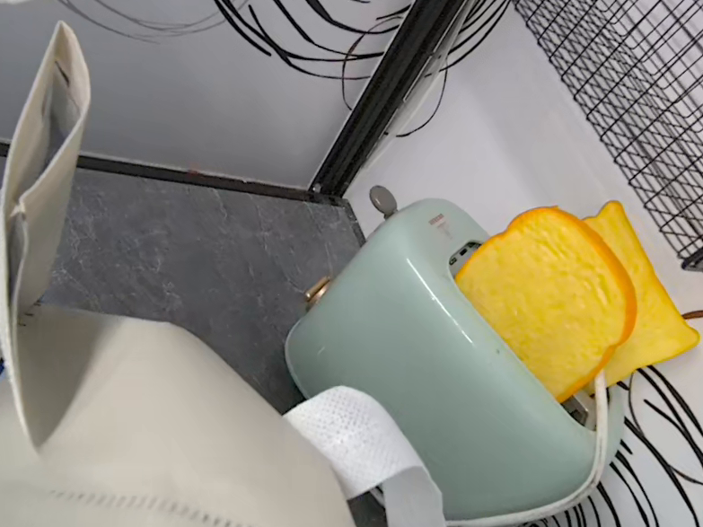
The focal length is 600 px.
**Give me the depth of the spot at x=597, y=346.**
37.4 centimeters

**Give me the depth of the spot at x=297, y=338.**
48.2 centimeters

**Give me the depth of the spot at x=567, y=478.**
37.8 centimeters

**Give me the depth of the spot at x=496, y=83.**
59.9 centimeters

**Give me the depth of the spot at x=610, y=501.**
47.2 centimeters

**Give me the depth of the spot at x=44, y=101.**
13.3 centimeters

